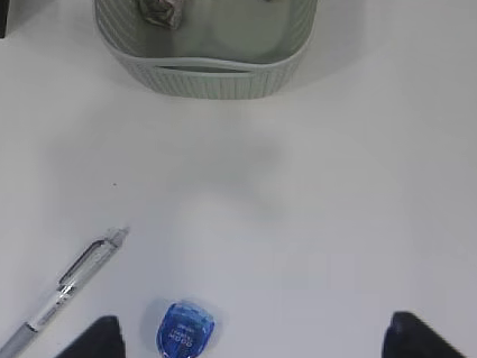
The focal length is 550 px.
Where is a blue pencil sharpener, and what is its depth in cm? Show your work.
Location: (187, 324)
Opposite edges: (162, 323), (205, 344)
Apparent size = sqrt((205 - 162)^2 + (344 - 323)^2) = 48 px
Physical size: about 3.5 cm
Distance from the camera = focal length * physical size / apparent size = 550 * 3.5 / 48 = 40.1 cm
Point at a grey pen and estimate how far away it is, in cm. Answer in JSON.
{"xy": [102, 249], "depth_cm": 41.8}
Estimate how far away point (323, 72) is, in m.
0.45
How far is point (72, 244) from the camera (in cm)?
42.7
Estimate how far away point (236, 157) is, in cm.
44.1
